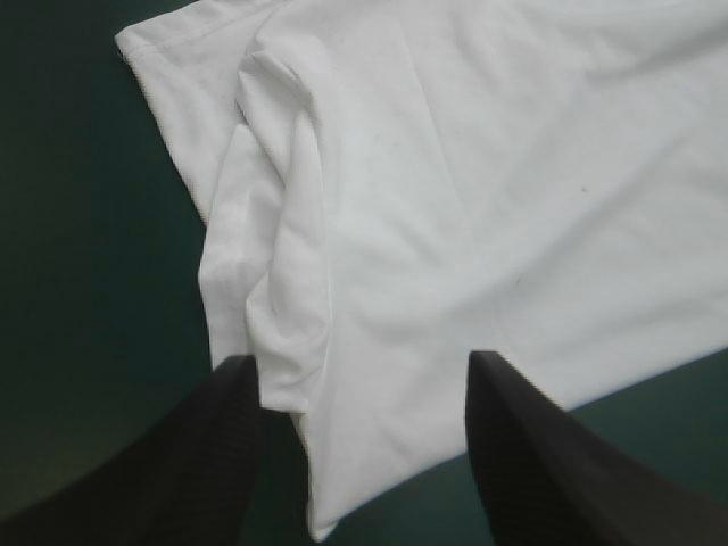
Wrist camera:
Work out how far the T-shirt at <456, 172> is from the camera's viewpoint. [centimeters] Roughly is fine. Depth: 35 centimeters.
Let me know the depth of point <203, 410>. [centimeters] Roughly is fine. Around 9 centimeters.
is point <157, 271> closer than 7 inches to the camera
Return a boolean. false
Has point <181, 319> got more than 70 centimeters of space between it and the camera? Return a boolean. false
